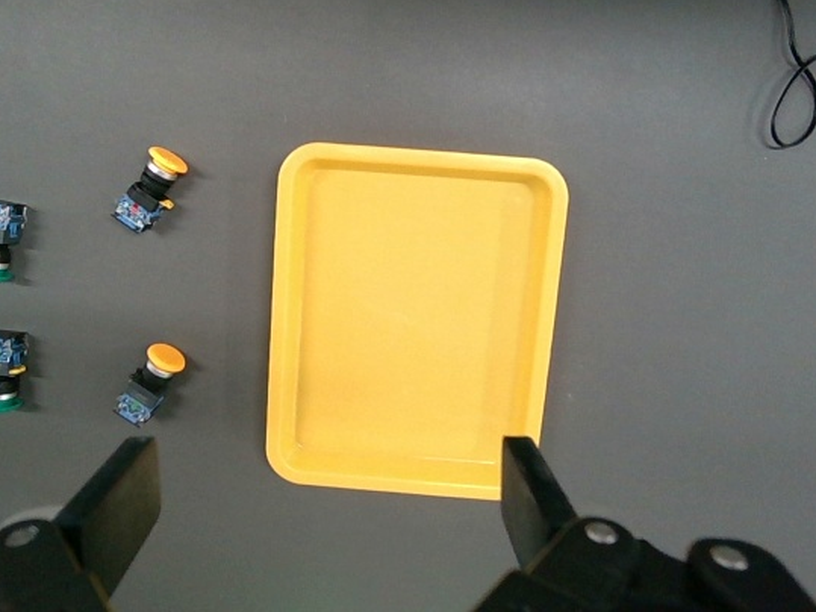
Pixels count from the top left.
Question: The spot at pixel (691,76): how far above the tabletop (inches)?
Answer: about 0.0 inches

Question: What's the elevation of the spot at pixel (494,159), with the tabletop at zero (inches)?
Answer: about 1.0 inches

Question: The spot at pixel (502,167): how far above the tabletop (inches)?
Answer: about 1.1 inches

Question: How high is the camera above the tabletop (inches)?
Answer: about 22.4 inches

